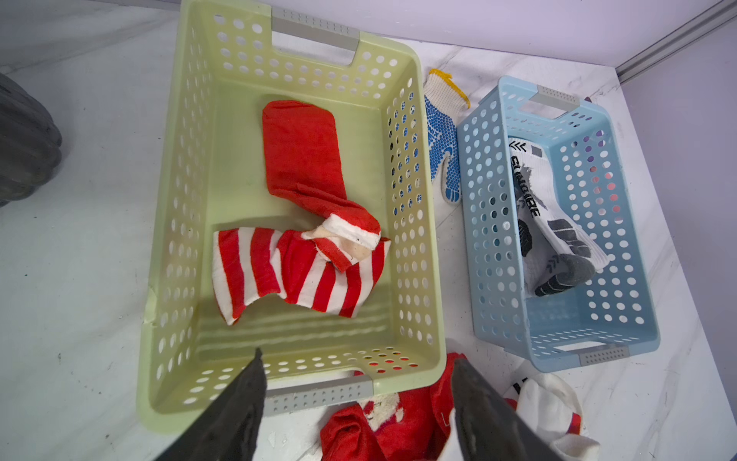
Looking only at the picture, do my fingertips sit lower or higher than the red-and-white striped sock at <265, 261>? In the picture, the fingertips appear lower than the red-and-white striped sock at <265, 261>.
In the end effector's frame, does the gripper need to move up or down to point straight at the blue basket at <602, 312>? In the gripper's own frame, pointing straight at the blue basket at <602, 312> requires the gripper to move down.
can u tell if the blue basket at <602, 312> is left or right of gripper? It's right for the blue basket at <602, 312>.
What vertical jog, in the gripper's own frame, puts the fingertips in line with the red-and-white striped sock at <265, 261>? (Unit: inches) The gripper's vertical error to the red-and-white striped sock at <265, 261>, expressed in its own frame, is 1.3 inches down.
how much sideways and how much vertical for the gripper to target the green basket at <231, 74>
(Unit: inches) Move 5.4 inches left and 3.9 inches up to align with the green basket at <231, 74>.
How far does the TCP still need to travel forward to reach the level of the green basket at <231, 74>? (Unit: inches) 9.7 inches ahead.
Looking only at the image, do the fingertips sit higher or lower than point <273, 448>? In the image, the fingertips appear higher than point <273, 448>.
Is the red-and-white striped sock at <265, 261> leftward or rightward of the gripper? Pretty sure it's left.
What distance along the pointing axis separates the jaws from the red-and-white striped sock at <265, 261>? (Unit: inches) Roughly 4.6 inches.
